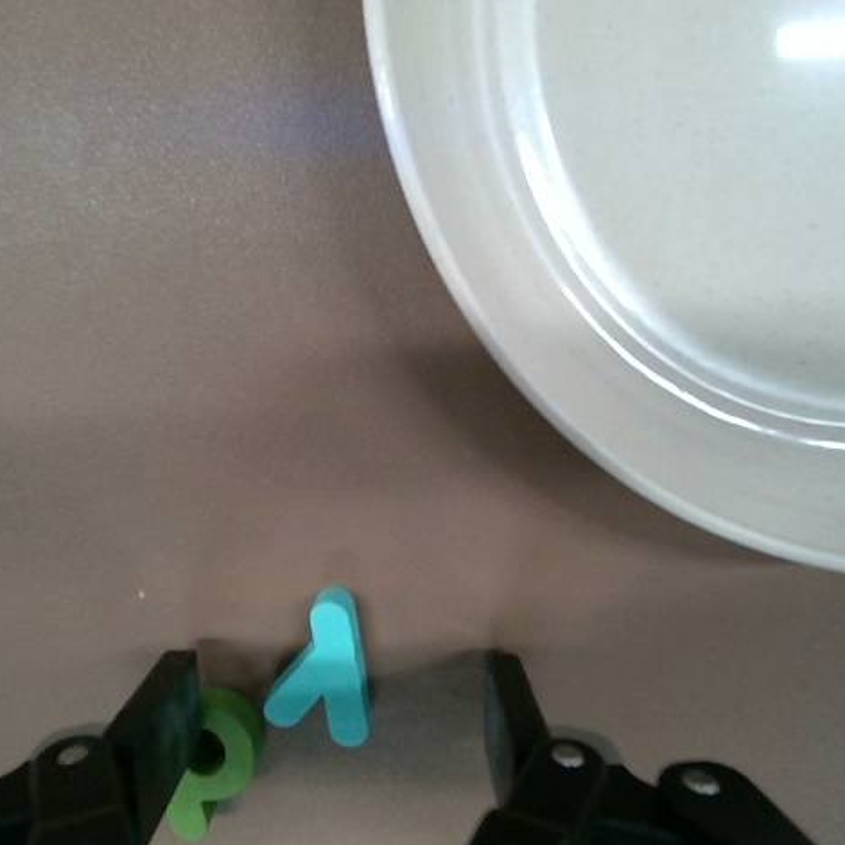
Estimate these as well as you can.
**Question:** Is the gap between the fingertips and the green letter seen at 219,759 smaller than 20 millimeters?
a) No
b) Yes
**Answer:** a

